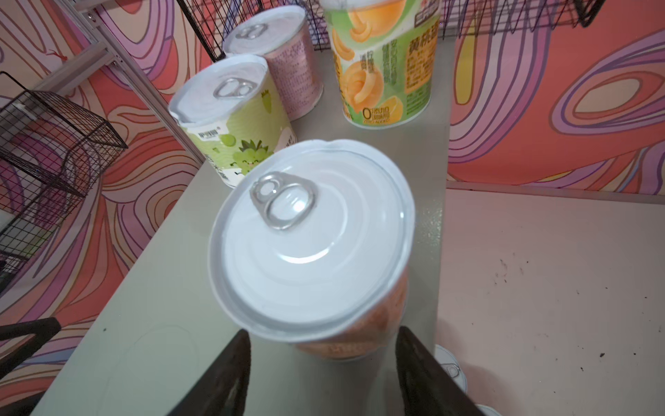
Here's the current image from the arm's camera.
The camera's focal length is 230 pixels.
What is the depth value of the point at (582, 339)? roughly 0.350 m
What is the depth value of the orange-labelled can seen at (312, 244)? roughly 0.079 m
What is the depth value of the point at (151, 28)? roughly 0.505 m
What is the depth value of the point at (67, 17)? roughly 0.486 m
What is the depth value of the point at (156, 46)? roughly 0.534 m
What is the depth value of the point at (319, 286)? roughly 0.071 m
